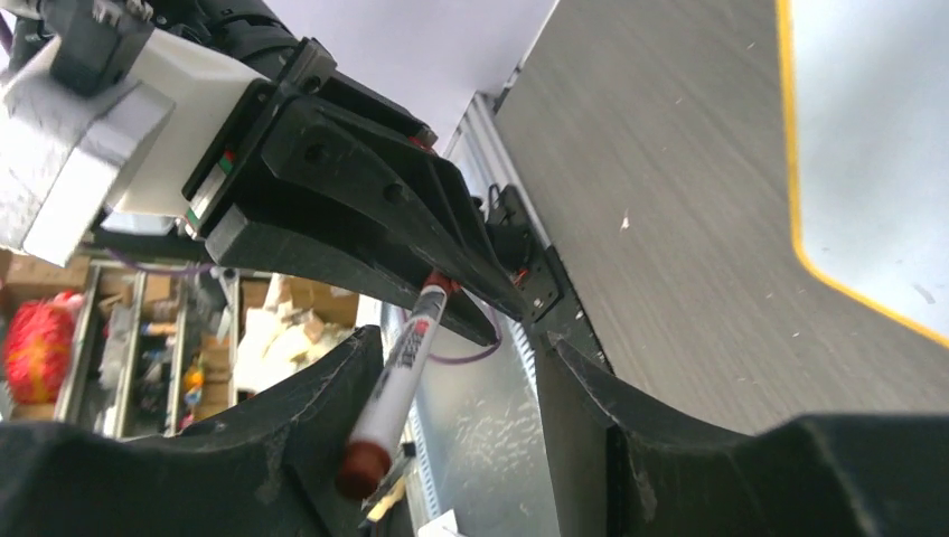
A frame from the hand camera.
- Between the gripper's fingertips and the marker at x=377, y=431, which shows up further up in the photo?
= the gripper's fingertips
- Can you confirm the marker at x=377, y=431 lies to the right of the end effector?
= no
